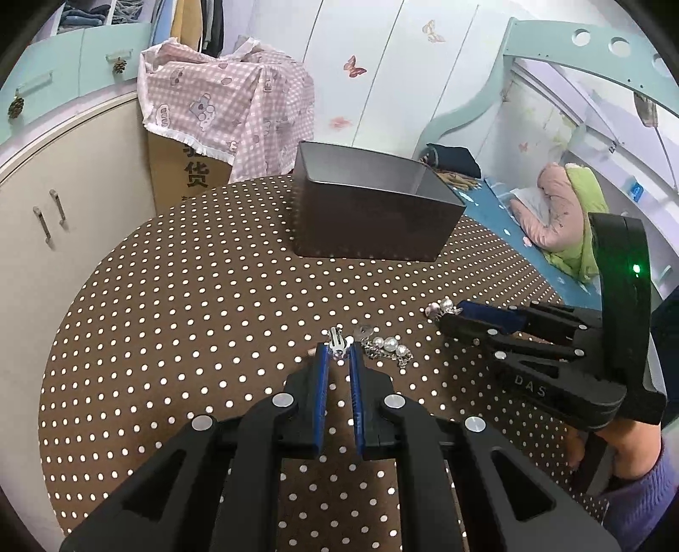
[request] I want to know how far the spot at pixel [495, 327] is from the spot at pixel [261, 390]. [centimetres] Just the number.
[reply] 15.4
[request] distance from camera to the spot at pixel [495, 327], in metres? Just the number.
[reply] 0.155
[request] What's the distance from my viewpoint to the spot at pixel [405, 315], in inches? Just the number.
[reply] 7.8
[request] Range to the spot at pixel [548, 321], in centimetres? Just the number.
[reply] 15.1
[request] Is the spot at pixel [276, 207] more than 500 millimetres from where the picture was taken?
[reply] no
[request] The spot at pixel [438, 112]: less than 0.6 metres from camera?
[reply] no
